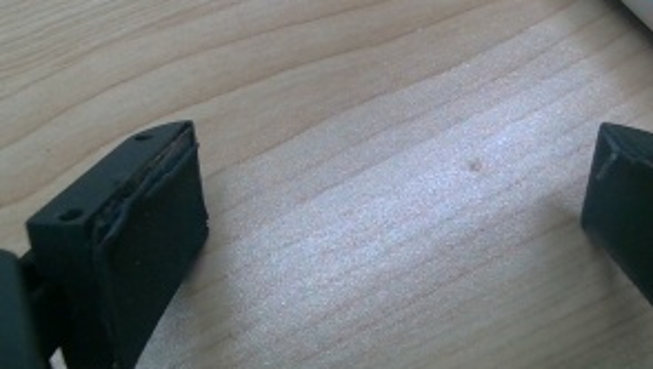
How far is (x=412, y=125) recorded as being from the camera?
11.3cm

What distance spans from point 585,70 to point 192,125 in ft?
0.31

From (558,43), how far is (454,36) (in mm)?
27

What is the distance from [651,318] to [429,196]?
52 millimetres

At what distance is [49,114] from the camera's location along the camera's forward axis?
4.72 inches

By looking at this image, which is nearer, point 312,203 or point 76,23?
point 312,203

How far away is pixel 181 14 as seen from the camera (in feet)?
0.42

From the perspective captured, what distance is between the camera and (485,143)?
111 mm

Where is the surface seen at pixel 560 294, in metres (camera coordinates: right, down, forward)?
(0.049, 0.023, 0.098)

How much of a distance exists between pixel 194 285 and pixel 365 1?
0.08m

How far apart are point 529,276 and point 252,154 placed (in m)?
0.07

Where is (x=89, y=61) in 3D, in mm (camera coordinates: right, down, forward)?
(-59, -31, 125)

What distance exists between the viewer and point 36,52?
12.7cm

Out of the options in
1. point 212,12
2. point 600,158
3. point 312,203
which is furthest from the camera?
point 212,12

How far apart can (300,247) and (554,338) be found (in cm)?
5.5

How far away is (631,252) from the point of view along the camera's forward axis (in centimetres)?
7.9

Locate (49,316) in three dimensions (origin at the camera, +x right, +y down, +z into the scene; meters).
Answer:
(-0.036, 0.017, 0.067)

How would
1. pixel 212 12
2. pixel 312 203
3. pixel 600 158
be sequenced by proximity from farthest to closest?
pixel 212 12 > pixel 312 203 > pixel 600 158

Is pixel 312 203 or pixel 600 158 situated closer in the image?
pixel 600 158

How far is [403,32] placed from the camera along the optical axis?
0.404 feet

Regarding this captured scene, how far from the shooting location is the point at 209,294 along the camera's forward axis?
0.336ft

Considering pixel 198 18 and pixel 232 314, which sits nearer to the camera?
pixel 232 314

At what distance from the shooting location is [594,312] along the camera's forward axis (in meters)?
0.10
